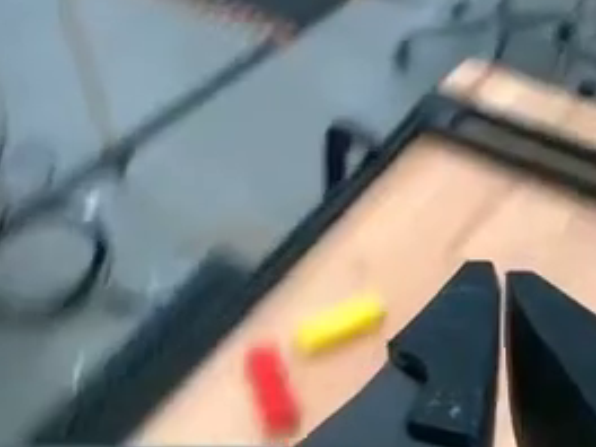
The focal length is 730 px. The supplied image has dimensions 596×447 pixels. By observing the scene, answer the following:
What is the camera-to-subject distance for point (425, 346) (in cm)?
7.9

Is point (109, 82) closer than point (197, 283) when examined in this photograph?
No

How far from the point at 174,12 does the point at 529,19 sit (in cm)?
129.2

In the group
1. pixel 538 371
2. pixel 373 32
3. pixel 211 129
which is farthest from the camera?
pixel 373 32

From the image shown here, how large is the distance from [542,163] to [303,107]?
1568 mm

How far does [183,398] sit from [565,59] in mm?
2133

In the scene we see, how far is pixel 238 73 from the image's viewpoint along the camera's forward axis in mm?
2460

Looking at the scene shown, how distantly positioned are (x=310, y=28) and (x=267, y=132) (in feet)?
2.08

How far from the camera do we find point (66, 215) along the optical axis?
1.87m

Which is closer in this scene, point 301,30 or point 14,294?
point 14,294

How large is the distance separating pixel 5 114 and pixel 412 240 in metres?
1.91

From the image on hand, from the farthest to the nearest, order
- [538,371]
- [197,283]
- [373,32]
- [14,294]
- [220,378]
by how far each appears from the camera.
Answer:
[373,32]
[14,294]
[197,283]
[220,378]
[538,371]

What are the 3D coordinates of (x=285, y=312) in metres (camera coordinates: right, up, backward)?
(-0.008, -0.079, -0.672)

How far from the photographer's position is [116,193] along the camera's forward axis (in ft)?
6.79

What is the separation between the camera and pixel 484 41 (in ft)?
8.02

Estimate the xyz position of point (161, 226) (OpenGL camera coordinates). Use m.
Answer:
(-0.335, -0.006, -1.964)

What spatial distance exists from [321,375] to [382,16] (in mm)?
2292

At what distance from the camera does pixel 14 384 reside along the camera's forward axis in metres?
1.65

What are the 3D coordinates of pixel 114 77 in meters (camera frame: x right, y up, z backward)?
(-0.575, 0.471, -2.472)

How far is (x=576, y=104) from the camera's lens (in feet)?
2.91

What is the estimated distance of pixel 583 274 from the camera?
0.69 meters

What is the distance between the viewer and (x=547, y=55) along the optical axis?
236.4 centimetres
